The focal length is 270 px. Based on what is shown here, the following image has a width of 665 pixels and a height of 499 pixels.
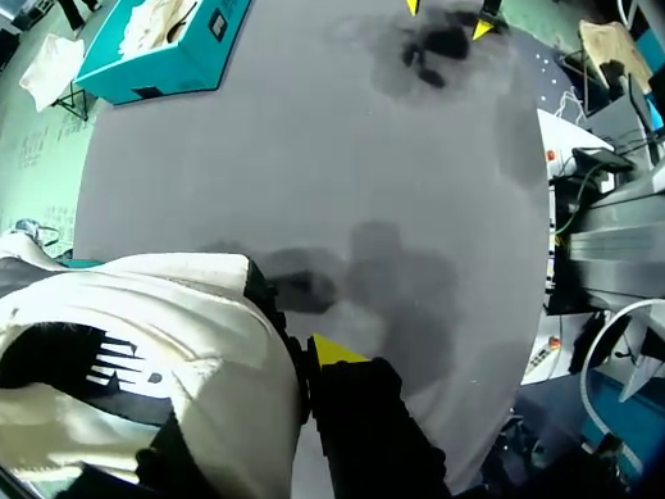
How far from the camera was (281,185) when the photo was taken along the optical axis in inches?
15.54

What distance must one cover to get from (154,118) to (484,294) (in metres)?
0.675

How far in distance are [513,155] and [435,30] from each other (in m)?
0.290

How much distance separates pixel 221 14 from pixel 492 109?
0.517 metres

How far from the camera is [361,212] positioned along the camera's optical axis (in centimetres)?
39.1

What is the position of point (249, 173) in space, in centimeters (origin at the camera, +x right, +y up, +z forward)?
(-12.8, 11.8, 39.6)

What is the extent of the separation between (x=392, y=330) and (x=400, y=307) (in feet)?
0.121

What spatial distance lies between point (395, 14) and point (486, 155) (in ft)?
1.102

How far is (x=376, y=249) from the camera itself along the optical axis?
0.390 metres

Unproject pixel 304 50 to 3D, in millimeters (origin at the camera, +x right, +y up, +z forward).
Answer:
(-40, 356, 392)

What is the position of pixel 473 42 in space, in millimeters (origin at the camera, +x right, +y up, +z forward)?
(307, 410, 379)

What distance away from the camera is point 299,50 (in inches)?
15.44

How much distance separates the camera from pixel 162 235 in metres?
0.401

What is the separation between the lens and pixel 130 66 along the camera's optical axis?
0.274 meters

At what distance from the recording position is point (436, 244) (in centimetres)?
38.7

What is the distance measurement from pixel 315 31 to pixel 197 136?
30.1 centimetres

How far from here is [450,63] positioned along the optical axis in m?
0.382

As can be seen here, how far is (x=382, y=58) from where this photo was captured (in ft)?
1.271
